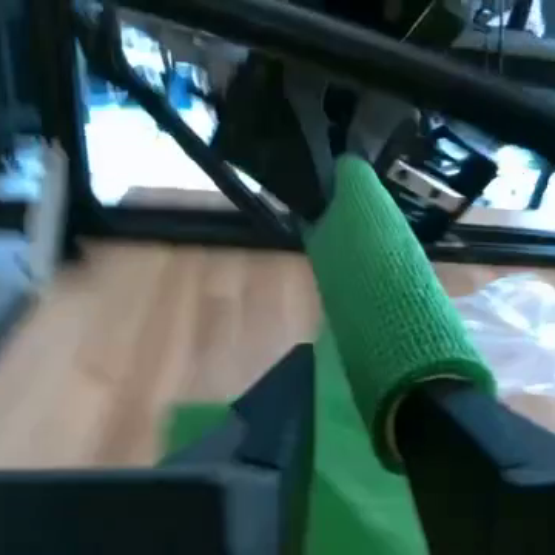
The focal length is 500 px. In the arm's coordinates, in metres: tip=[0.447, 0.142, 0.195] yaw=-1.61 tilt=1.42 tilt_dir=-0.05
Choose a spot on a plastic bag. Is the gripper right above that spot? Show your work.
Plastic bag: pixel (518, 318)
Going straight down, the gripper lands at: (358, 363)
Gap right in the image ≈ 0.219 m
Gap up in the image ≈ 0.340 m
Image right, in the arm's axes = (cos(yaw), sin(yaw)) = (cos(-1.61), sin(-1.61)) = (-0.039, -0.999)
Image up, in the arm's axes = (-sin(yaw), cos(yaw)) = (0.999, -0.039)
Move = gap right × image right + gap up × image up = 0.219 × (-0.039, -0.999) + 0.340 × (0.999, -0.039) = (0.331, -0.232) m
Goal = tip + move = (0.447, 0.142) + (0.331, -0.232) = (0.778, -0.090) m
Length of the move = √(0.331² + (-0.232)²) = 0.404 m
Lined up (within 0.02 m)? 0.404 ≥ 0.02, so no
